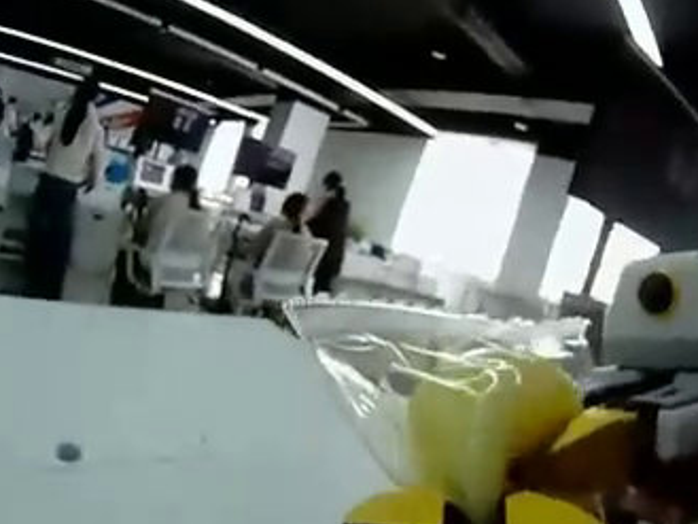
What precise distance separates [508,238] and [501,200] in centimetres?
33.5

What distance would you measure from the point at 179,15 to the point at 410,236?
343.5 cm

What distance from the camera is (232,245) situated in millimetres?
3024

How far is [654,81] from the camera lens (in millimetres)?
637

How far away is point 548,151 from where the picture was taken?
324.6 centimetres

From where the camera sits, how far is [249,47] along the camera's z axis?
4255 millimetres

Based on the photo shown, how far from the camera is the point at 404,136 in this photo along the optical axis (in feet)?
14.216

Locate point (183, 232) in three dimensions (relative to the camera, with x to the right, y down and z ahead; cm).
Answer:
(-102.7, -17.7, 262.1)

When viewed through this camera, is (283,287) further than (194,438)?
Yes

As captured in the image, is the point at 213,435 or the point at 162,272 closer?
the point at 213,435

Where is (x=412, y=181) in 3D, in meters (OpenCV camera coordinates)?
(0.581, -0.753, 4.140)

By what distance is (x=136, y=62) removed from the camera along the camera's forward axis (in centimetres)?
490.6

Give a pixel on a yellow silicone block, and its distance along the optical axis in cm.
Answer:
[486,423], 10.1 cm

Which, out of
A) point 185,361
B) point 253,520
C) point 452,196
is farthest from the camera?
point 452,196

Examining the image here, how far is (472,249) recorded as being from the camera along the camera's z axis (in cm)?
357.6

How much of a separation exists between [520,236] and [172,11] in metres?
4.203

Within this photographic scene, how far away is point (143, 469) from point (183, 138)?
9.513ft

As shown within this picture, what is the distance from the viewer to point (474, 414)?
0.337ft

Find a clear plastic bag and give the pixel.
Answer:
(412,348)
